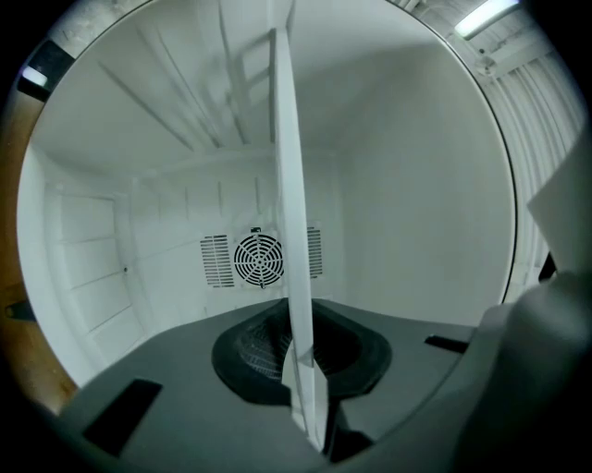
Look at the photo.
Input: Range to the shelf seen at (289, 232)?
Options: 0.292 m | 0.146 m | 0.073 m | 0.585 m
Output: 0.073 m
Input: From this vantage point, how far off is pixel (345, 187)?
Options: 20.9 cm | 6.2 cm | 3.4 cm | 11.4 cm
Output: 20.9 cm
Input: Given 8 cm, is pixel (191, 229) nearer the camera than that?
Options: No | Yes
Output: No
